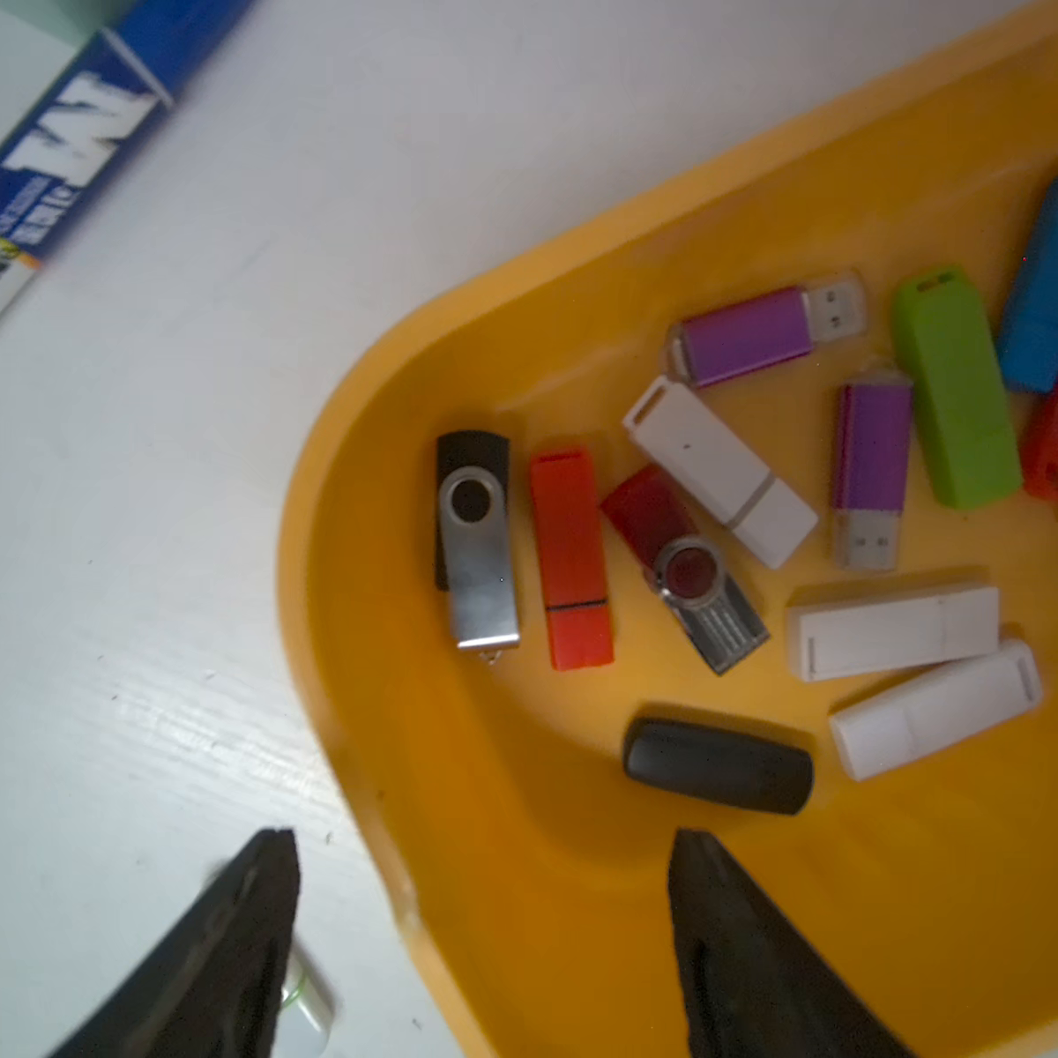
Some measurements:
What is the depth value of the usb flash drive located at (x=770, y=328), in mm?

approximately 148 millimeters

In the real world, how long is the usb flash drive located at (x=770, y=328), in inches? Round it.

approximately 2 inches

